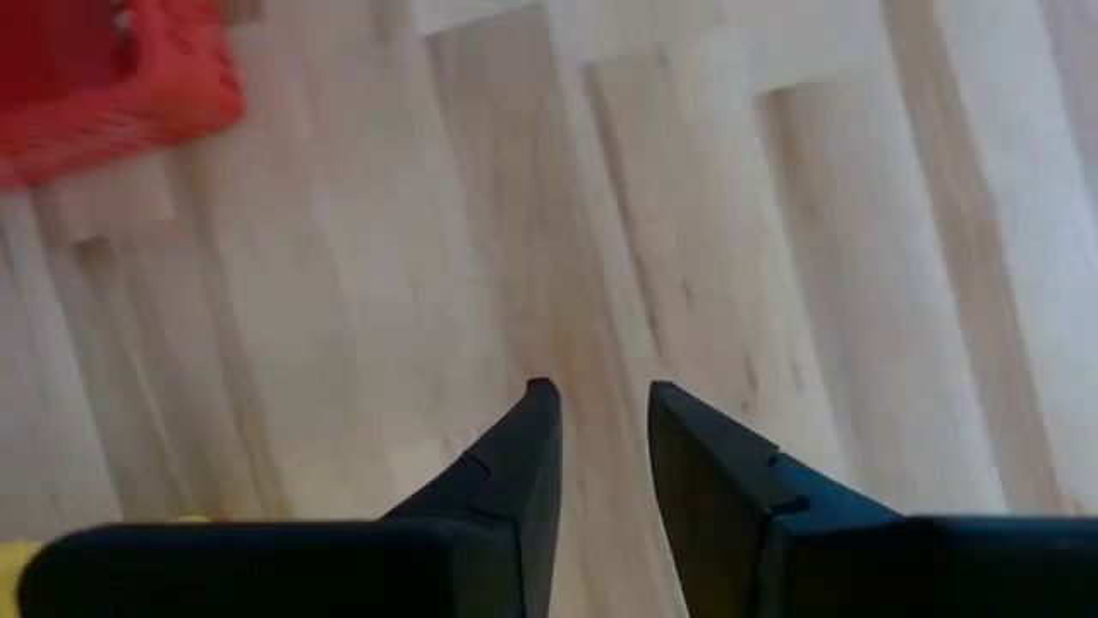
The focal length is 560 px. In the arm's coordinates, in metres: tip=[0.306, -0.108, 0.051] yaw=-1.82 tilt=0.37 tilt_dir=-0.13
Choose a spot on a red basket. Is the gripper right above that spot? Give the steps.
Red basket: pixel (120, 86)
Spot straight below the gripper: (604, 372)
Offset right in the picture ≈ -0.100 m
Offset up in the picture ≈ 0.064 m
Picture right, in the arm's axes = (cos(yaw), sin(yaw)) = (cos(-1.82), sin(-1.82)) = (-0.247, -0.969)
Picture up, in the arm's axes = (-sin(yaw), cos(yaw)) = (0.969, -0.247)
Move = offset right × picture right + offset up × picture up = -0.100 × (-0.247, -0.969) + 0.064 × (0.969, -0.247) = (0.087, 0.081) m
Target = tip + move = (0.306, -0.108) + (0.087, 0.081) = (0.393, -0.027) m
Length of the move = √(0.087² + 0.081²) = 0.119 m
Lined up (within 0.02 m)? 0.119 ≥ 0.02, so no
